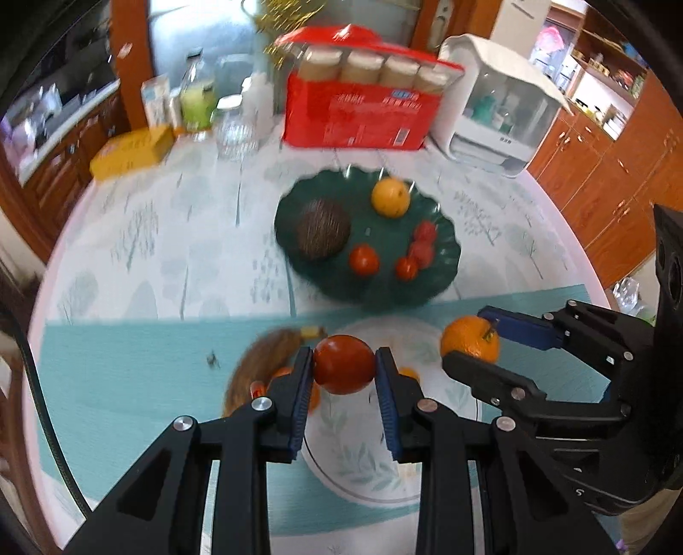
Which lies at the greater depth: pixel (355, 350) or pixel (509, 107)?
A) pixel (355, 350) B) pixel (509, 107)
B

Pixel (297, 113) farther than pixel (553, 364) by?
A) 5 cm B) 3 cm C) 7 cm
C

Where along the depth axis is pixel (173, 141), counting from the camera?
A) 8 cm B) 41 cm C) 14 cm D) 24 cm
B

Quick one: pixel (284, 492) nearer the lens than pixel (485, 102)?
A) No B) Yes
B

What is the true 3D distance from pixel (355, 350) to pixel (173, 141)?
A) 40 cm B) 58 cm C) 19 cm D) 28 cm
B

